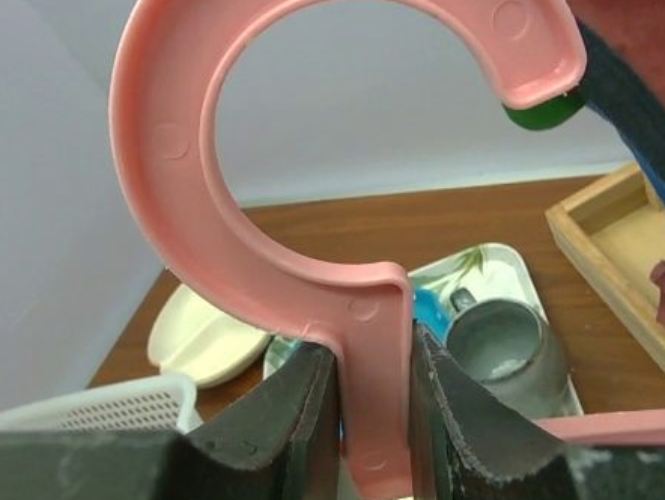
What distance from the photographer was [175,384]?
0.592m

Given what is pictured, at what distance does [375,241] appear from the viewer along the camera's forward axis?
0.748m

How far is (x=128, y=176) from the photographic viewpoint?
10.2 centimetres

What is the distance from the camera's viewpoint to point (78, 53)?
895mm

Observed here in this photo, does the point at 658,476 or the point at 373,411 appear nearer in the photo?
the point at 658,476

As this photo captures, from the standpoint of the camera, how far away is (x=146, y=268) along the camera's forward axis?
0.975 metres

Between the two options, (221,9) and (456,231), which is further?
(456,231)

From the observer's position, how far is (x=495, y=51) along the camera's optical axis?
0.103 meters

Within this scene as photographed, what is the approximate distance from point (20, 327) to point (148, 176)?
0.826 meters

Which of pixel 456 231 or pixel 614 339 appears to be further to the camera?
pixel 456 231

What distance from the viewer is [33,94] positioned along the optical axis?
0.852m

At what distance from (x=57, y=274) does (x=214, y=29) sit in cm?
85.8

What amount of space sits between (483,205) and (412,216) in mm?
93

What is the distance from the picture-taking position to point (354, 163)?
2.744ft

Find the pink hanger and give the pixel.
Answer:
[161,104]

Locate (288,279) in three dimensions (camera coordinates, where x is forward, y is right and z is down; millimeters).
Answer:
(112, -8, 6)

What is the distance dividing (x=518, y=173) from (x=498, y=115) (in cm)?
7.6

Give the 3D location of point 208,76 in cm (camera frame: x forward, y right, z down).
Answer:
(10.0, -2.0, -2.9)
